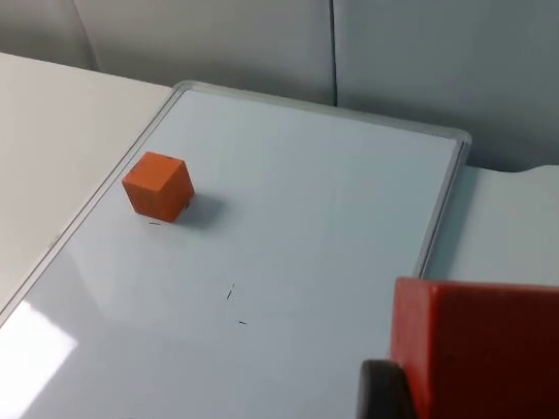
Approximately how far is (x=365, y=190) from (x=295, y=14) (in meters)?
0.231

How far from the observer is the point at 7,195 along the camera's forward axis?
77.0 centimetres

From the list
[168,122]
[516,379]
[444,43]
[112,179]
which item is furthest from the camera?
[168,122]

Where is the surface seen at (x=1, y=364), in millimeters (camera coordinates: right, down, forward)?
(-263, 147, 600)

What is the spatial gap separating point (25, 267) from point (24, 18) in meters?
0.480

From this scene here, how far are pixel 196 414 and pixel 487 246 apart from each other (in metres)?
0.337

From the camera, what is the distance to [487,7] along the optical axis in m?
0.650

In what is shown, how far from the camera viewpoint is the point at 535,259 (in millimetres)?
631

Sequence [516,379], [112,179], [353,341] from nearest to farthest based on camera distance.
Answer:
1. [516,379]
2. [353,341]
3. [112,179]

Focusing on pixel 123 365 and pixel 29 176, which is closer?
pixel 123 365

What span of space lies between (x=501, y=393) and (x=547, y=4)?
616 mm

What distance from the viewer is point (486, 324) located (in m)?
0.096

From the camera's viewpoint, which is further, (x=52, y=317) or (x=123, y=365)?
(x=52, y=317)

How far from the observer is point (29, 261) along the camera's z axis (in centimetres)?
69.3

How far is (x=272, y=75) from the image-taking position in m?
0.850

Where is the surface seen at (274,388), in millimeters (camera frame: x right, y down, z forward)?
(-4, 159, 553)

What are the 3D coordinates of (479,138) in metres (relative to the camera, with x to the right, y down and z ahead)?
(0.244, -0.086, 0.773)

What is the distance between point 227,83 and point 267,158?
192 mm

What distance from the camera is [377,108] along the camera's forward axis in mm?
809

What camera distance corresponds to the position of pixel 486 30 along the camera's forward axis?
66.8 centimetres

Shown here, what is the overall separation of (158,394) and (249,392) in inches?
3.22

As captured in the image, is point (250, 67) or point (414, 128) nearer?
point (414, 128)

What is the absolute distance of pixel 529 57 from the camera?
2.192ft
